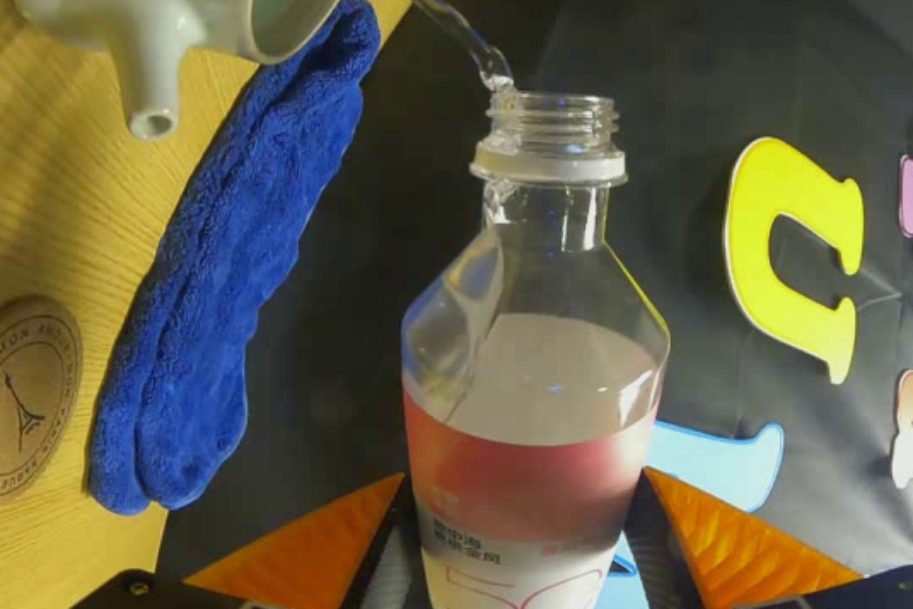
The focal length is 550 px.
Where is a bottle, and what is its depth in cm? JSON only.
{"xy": [535, 330], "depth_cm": 10.0}
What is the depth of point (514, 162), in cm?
9.9
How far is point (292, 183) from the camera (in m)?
0.290
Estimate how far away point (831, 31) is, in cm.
76.9
